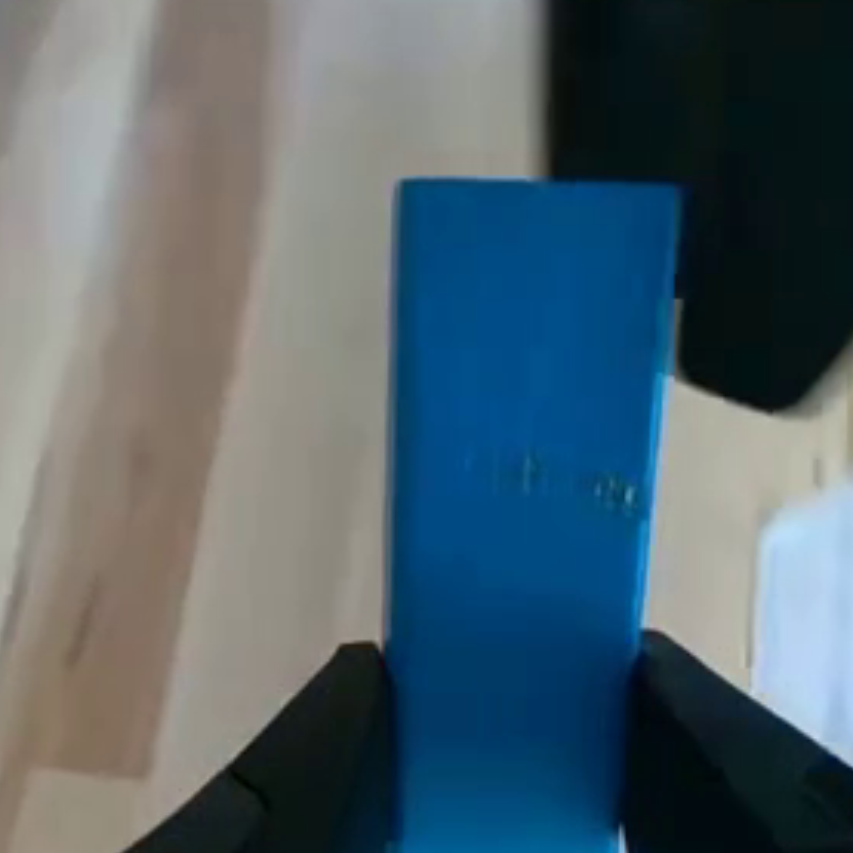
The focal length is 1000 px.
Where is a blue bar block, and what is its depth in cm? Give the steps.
Location: (534, 263)
Edge pixels: (388, 558), (643, 564)
Size in the image = √((643 - 388)² + (564 - 558)²) = 255 px
Actual size ≈ 2.3 cm
Distance from the camera = focal length · actual size / size in the image = 1000 · 2.3 / 255 = 9.0 cm
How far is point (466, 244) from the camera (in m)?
0.086
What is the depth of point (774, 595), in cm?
34.5
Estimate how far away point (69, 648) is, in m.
0.256
